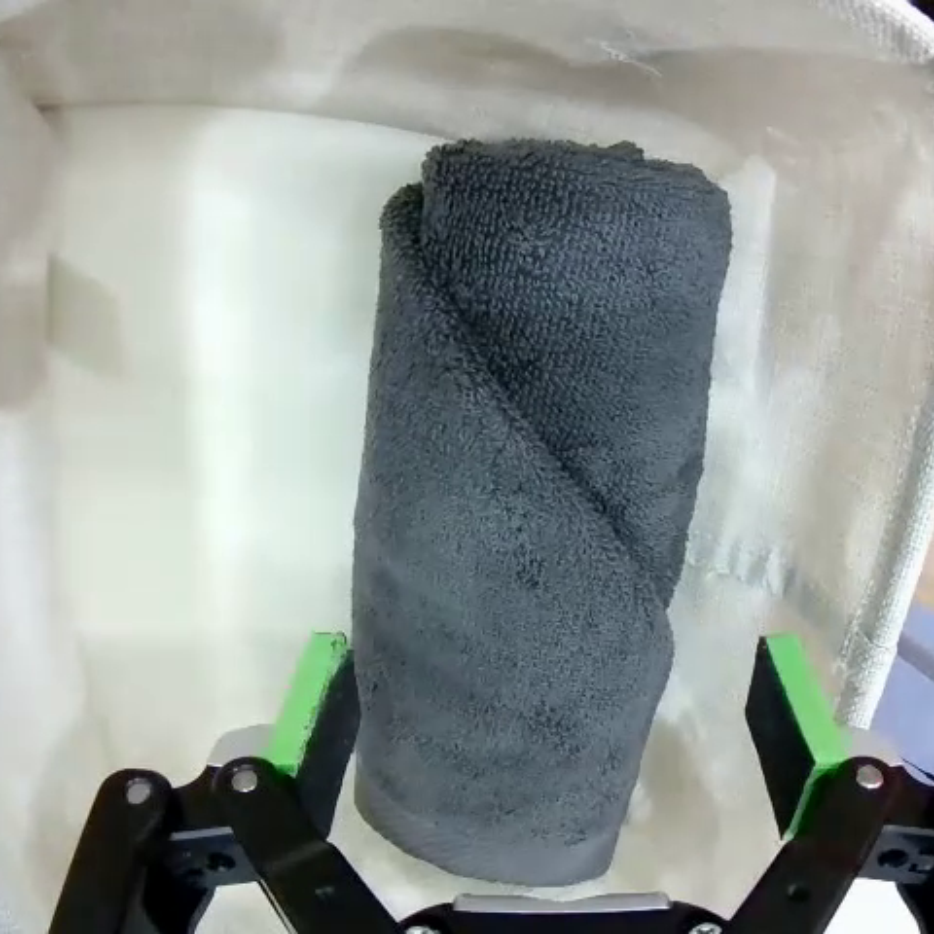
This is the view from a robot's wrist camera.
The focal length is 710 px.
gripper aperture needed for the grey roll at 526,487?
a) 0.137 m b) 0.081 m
b) 0.081 m

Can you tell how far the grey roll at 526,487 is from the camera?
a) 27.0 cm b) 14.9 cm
b) 14.9 cm

